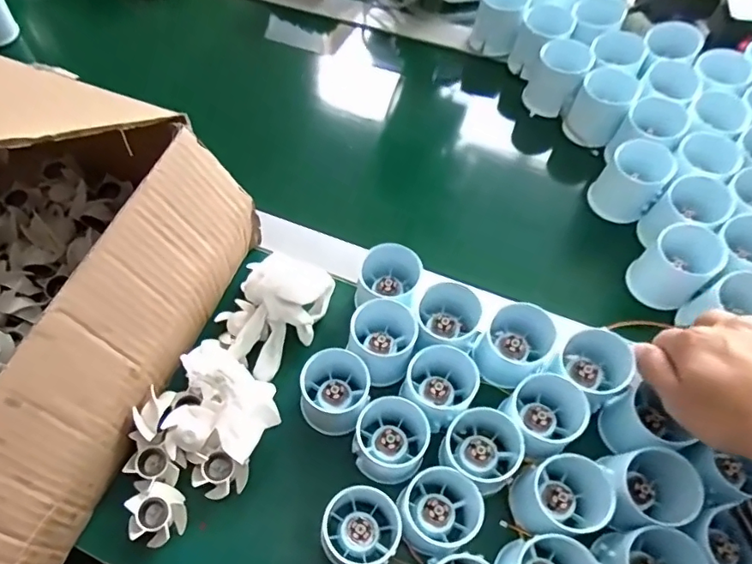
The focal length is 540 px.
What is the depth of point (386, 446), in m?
0.38
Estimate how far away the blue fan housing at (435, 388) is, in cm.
41.0
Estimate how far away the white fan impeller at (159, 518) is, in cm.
39.9
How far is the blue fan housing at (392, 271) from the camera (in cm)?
44.4
